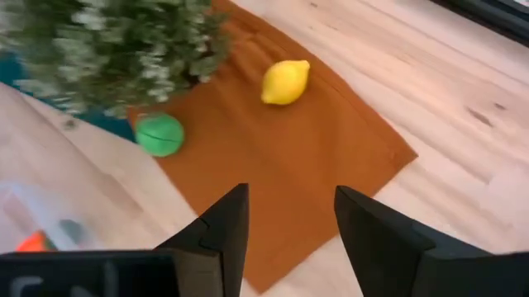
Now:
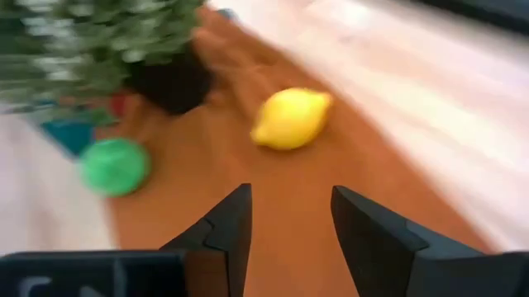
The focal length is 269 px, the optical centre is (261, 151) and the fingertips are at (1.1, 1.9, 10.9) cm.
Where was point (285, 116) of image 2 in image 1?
[282, 83]
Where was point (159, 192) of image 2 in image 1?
[198, 149]
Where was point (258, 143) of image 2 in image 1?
[265, 103]
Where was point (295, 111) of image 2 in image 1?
[289, 79]
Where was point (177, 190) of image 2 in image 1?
[211, 145]
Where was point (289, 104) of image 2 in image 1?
[284, 74]
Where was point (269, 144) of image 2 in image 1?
[273, 103]
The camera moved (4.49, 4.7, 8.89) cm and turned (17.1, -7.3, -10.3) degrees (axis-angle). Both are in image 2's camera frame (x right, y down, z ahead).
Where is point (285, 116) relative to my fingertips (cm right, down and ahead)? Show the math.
Same point in image 1: (282, 83)
Lens distortion: small
Corrected for the turn = (282, 83) rotated by (-17.1, 7.3, 10.3) degrees = (321, 172)
Parallax in y = 172 - 116 = 56 px
Pixels from centre = 172 - 151 = 21 px
Depth = (focal length * move down - pixels from centre * move ahead) / parallax = (269 * 4.7 - 21 * 8.89) / 56 = (1264.3 - 186.69) / 56 = 1077.61 / 56 = 19.2 cm
Right of the camera = (x - centre x) * depth / focal length = (285 - 261) * 19.2 / 269 = 1.7 cm
Down from the camera = (y - centre y) * depth / focal length = (116 - 151) * 19.2 / 269 = -2.5 cm
Offset = (right, down, depth) - fingertips = (1.7, -2.5, 19.2) - (1.1, 1.9, 10.9) = (0.6, -4.4, 8.3) cm
Would the fingertips close on that exact spot? no
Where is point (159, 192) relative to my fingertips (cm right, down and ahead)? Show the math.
Same point in image 1: (198, 149)
Lens distortion: small
Corrected for the turn = (198, 149) rotated by (-17.1, 7.3, 10.3) degrees = (226, 222)
Parallax in x = 226 - 159 = 67 px
Pixels from centre = 226 - 261 = -35 px
Depth = (focal length * move right - pixels from centre * move ahead) / parallax = (269 * 4.49 - (-35) * 8.89) / 67 = (1207.81 - (-311.15)) / 67 = 1518.96 / 67 = 22.7 cm
Right of the camera = (x - centre x) * depth / focal length = (159 - 261) * 22.7 / 269 = -8.6 cm
Down from the camera = (y - centre y) * depth / focal length = (192 - 151) * 22.7 / 269 = 3.5 cm
Offset = (right, down, depth) - fingertips = (-8.6, 3.5, 22.7) - (1.1, 1.9, 10.9) = (-9.7, 1.6, 11.8) cm
Would the fingertips close on that exact spot? no
